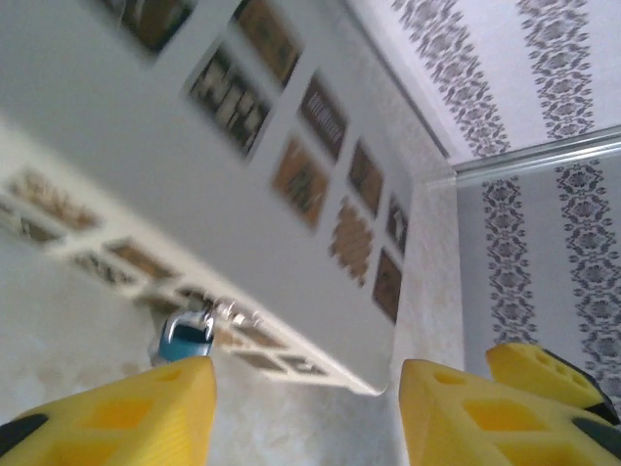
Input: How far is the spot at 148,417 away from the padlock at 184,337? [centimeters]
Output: 12.7
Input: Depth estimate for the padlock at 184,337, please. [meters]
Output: 0.184
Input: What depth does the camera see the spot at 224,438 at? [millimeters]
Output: 230
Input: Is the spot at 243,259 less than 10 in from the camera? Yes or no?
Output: yes
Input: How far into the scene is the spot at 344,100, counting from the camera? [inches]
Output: 9.2
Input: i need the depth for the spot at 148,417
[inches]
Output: 2.5
